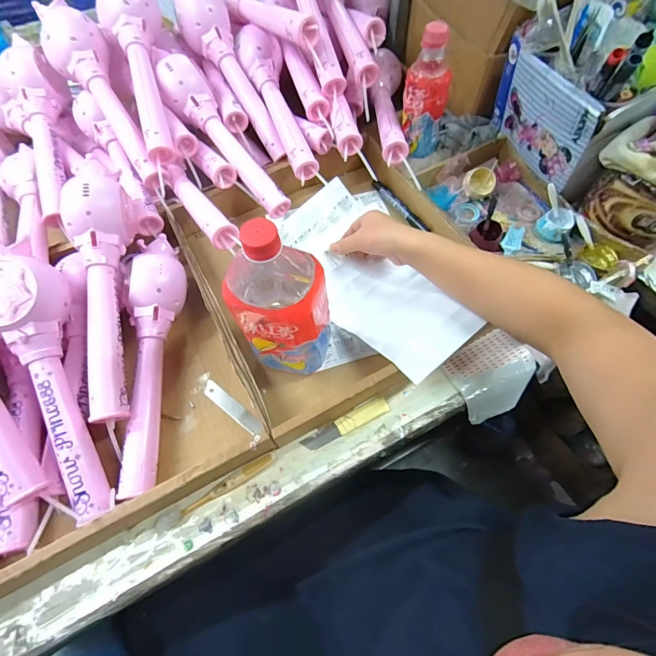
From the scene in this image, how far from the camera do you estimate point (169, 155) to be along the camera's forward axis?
496 millimetres

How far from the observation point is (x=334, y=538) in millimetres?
470

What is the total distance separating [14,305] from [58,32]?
419mm

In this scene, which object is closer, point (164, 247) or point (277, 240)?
point (277, 240)

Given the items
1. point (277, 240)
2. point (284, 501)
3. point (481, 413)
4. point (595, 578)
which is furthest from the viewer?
point (481, 413)

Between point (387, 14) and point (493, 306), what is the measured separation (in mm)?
587

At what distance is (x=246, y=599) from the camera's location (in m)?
0.438

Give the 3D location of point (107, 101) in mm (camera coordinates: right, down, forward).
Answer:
(-314, -323, 517)

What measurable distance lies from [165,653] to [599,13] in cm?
88.6

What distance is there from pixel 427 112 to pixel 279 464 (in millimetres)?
506

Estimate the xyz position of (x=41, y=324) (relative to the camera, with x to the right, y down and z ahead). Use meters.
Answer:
(-0.295, -0.003, 0.375)

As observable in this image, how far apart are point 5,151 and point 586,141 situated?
85.5 cm

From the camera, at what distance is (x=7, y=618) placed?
0.353m

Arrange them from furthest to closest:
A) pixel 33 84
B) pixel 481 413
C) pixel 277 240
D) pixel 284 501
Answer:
1. pixel 33 84
2. pixel 481 413
3. pixel 284 501
4. pixel 277 240

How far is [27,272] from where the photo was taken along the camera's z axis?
0.369 m

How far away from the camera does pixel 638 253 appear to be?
48.6cm

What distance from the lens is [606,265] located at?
1.702 ft

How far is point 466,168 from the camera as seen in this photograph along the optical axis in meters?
0.589

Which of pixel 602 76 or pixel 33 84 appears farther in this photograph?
pixel 33 84

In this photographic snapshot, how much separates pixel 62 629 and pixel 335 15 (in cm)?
86.4

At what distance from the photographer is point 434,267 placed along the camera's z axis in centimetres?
42.1

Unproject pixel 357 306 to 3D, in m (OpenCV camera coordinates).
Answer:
(0.040, -0.030, 0.491)
